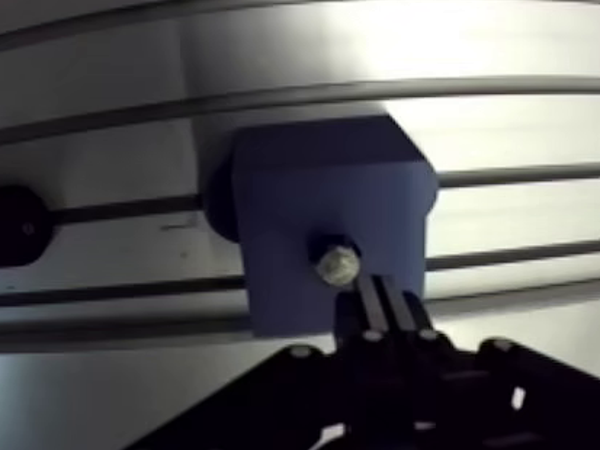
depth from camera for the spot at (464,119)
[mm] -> about 272 millimeters
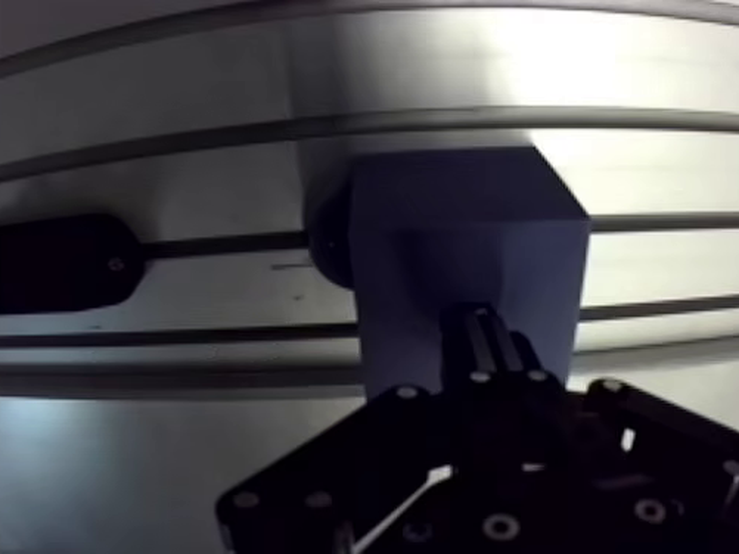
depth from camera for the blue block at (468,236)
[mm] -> about 167 millimeters
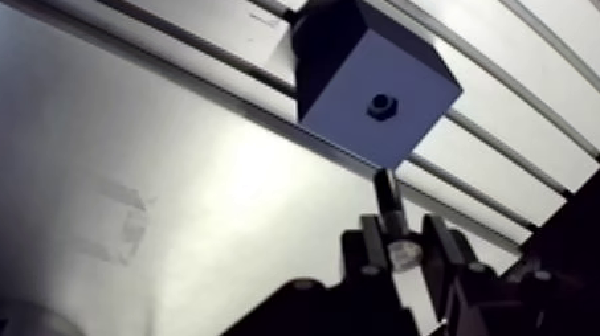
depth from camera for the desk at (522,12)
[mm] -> about 349 millimeters
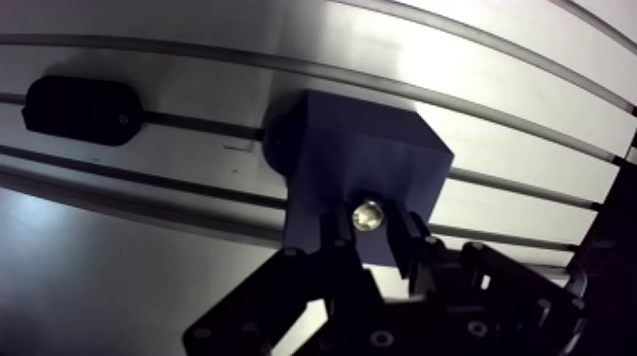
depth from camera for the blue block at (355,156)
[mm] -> about 170 millimeters
